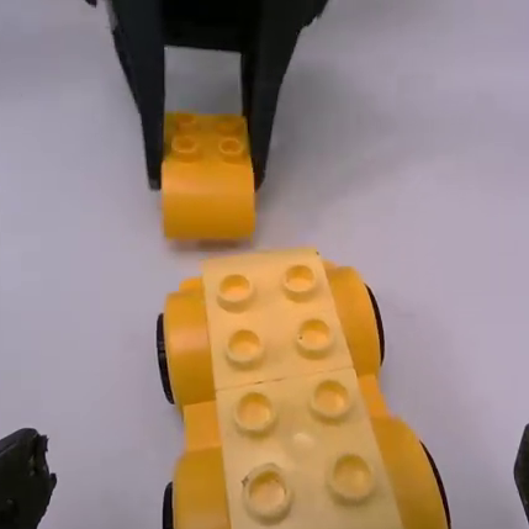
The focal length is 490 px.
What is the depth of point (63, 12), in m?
0.313
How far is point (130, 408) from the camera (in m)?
0.146
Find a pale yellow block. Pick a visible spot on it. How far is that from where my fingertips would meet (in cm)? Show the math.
Where the fingertips would meet: at (282, 454), depth ≈ 9.5 cm
Pale yellow block: at (303, 512), depth ≈ 9.1 cm
Forward = object depth - fingertip depth = 9.1 - 9.5 = -0.4 cm
Right of the fingertips ≈ 0.4 cm
Down from the fingertips ≈ 0.9 cm
Distance = √(forward² + right² + down²) = √((-0.4)² + 0.4² + 0.9²) = 1.1 cm
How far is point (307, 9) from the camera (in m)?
0.167
